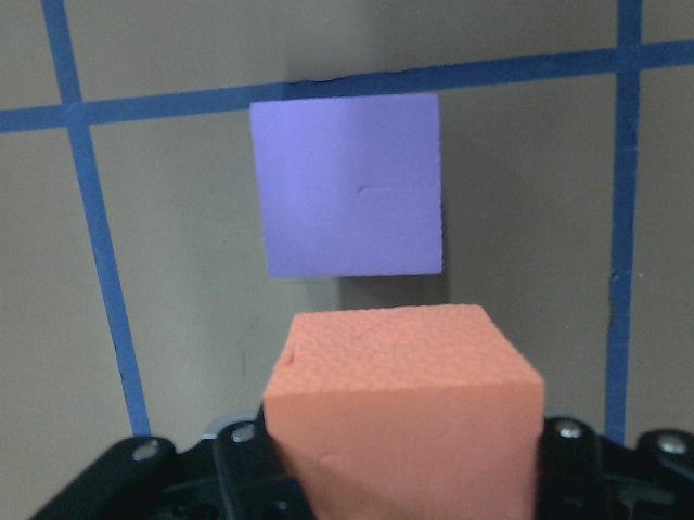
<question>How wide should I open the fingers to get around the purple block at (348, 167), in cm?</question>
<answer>6.0 cm</answer>
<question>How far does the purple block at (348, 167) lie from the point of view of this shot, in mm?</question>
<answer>165 mm.</answer>
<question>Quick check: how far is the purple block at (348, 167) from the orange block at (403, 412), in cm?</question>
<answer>It comes to 8.6 cm.</answer>
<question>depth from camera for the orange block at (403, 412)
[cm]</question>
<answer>I'd say 10.6 cm.</answer>
